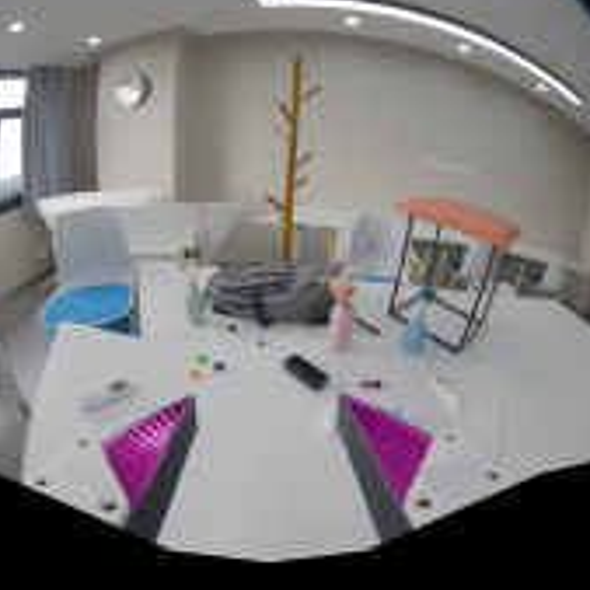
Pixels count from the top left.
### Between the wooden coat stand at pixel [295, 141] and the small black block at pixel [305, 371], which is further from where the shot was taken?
The wooden coat stand.

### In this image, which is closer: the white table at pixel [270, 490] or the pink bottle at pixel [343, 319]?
The white table.

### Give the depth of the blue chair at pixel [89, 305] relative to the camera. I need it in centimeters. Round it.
112cm.

